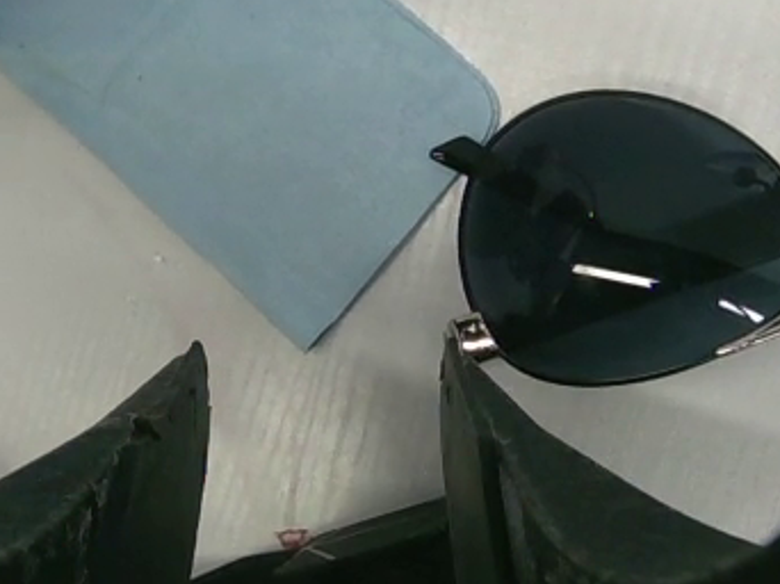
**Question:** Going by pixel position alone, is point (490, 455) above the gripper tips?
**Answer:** no

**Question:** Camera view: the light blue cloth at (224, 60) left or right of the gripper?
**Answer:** left

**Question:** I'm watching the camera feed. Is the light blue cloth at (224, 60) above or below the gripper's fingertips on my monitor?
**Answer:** above

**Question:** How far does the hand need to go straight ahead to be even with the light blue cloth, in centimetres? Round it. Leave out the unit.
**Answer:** 8

